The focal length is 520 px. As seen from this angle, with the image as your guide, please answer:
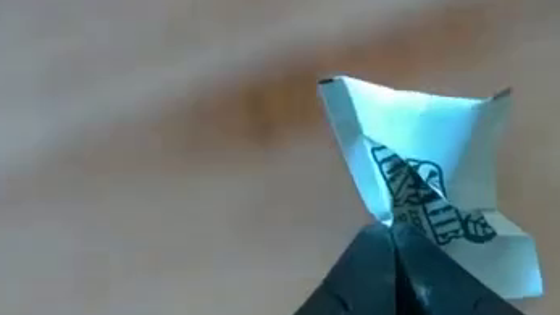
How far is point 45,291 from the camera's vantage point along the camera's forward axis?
0.365 ft

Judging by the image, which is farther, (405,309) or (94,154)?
(94,154)

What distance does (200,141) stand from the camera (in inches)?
3.98

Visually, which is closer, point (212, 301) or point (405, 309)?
point (405, 309)

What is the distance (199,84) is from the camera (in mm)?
98

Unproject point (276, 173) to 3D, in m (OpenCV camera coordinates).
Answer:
(0.000, 0.003, 0.103)

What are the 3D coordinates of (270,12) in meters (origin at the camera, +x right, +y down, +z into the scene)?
(-0.001, -0.026, 0.094)

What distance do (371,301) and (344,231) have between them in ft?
0.118

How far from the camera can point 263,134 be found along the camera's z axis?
101 millimetres

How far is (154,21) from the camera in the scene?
95 mm

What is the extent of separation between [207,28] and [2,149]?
0.044 meters

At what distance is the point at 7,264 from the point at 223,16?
6.5 centimetres

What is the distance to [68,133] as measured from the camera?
102mm

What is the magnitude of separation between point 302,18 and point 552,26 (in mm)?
47

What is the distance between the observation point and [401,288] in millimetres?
82

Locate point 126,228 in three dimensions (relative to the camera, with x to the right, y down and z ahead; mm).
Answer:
(-30, 14, 107)

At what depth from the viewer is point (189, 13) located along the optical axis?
94 millimetres

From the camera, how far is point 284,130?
10.0 centimetres
